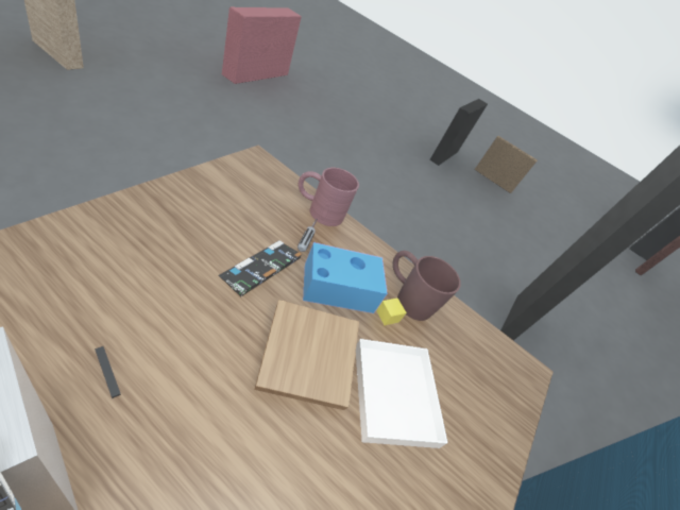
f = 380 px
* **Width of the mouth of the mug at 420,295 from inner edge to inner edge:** 70 mm
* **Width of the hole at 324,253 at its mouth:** 21 mm
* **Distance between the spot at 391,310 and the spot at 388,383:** 107 mm
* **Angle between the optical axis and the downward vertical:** 47°
